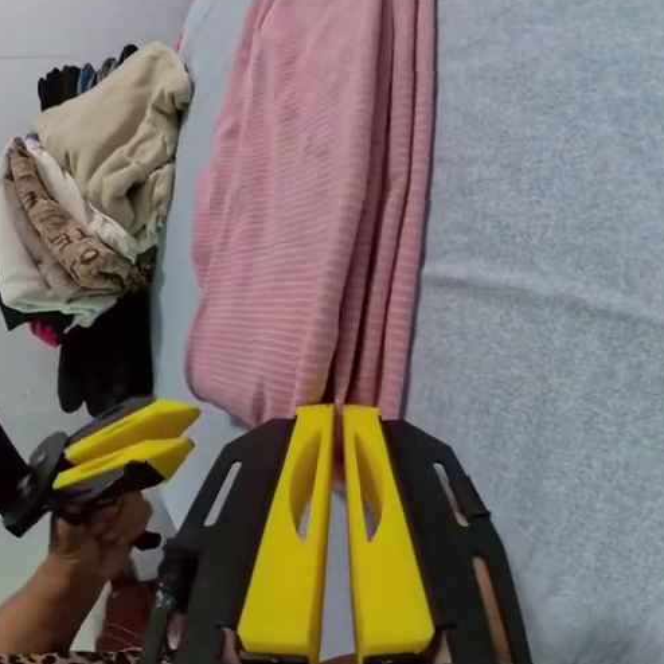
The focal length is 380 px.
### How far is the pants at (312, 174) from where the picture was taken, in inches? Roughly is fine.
Approx. 12 inches.

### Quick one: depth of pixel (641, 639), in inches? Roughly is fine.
Approx. 4 inches.

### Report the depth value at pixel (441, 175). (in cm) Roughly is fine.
Approx. 24 centimetres.

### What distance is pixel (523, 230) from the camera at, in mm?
Approx. 194 millimetres.

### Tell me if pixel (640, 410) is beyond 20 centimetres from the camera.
Nope.

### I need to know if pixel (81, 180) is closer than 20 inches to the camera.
Nope.

